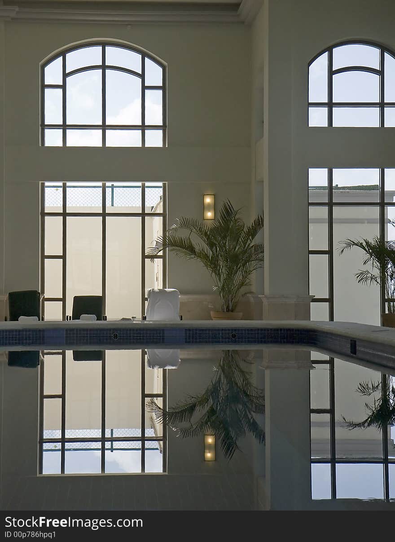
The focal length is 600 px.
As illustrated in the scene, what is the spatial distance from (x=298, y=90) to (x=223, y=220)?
268 cm

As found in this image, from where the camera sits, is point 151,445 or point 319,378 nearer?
point 151,445

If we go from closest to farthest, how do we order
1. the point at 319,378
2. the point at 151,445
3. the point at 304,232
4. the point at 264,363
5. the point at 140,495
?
1. the point at 140,495
2. the point at 151,445
3. the point at 319,378
4. the point at 264,363
5. the point at 304,232

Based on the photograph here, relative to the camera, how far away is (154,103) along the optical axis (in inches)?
491

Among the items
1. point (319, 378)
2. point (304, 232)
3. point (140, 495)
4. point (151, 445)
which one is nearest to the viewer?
point (140, 495)

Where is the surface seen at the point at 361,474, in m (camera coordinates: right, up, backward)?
(0.66, -0.82, -2.42)

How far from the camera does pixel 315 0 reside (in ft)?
35.6

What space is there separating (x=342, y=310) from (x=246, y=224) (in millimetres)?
2611

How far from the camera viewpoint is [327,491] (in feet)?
7.06

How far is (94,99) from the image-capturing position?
40.7 ft

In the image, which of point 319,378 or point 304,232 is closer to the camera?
point 319,378

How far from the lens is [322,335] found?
6.93m

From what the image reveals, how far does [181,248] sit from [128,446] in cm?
875

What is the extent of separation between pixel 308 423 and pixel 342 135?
881 centimetres

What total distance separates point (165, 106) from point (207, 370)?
28.1ft

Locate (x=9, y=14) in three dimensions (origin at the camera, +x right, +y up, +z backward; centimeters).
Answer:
(-367, 502, -1178)

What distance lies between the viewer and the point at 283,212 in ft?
35.1

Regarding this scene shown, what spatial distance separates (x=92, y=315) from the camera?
27.8 feet

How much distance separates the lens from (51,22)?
39.6 ft

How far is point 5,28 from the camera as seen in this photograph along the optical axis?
39.5ft

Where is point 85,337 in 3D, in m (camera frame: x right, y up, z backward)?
(-1.35, -0.80, -7.28)

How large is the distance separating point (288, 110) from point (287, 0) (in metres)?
1.93

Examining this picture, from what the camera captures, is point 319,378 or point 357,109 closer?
point 319,378
